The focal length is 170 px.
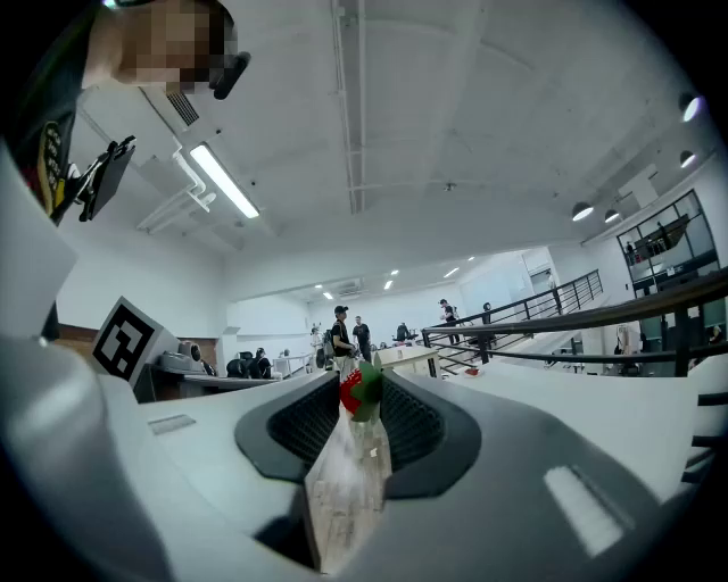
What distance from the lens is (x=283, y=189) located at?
232.1 centimetres

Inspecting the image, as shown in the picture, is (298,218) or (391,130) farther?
(298,218)

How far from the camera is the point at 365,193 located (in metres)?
2.95

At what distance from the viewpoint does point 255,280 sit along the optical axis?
297.1 centimetres

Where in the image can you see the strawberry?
(361, 390)

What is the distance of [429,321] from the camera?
19.334 ft

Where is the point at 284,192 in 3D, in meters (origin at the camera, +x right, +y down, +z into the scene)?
(-1.241, -1.525, 2.385)

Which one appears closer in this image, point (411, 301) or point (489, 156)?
point (489, 156)

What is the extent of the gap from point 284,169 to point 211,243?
7.096 ft

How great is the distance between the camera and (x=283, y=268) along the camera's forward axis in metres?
3.01

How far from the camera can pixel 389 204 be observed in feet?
10.51

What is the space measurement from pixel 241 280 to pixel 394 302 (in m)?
4.63

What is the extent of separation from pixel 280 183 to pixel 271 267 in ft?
5.00

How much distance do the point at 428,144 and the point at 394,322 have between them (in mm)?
5034

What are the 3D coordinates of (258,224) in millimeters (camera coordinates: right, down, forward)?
(-1869, -1147, 2698)

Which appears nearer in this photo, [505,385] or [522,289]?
[505,385]

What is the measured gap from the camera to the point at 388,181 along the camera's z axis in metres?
2.68

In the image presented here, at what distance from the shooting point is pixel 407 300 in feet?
19.61
